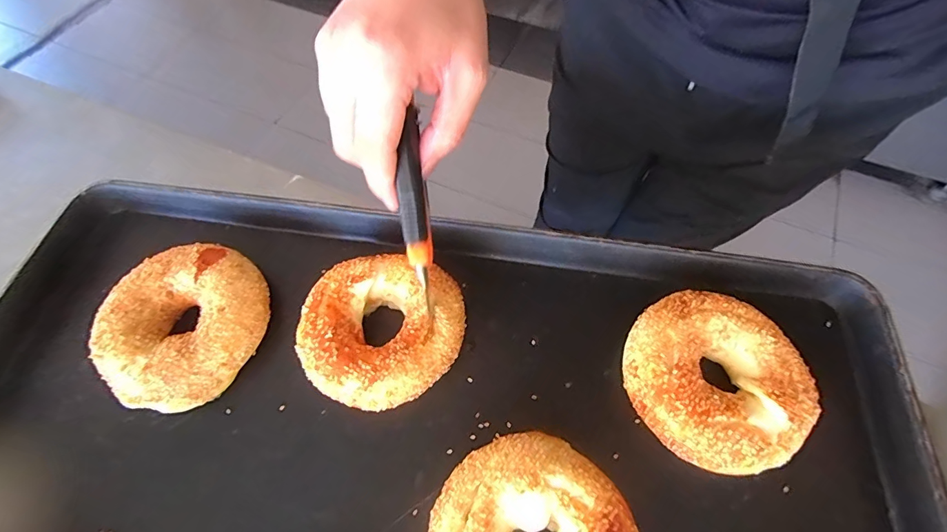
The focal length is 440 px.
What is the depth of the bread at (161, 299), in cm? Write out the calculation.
Endpoints: (90, 328), (266, 327)
Actual span ≈ 12.1 cm
Apparent span = √((266 − 90)² + (328 − 327)²) = 176 px
Distance = focal length × actual span ÷ apparent span = 440 × 12.1 ÷ 176 = 30.2 cm
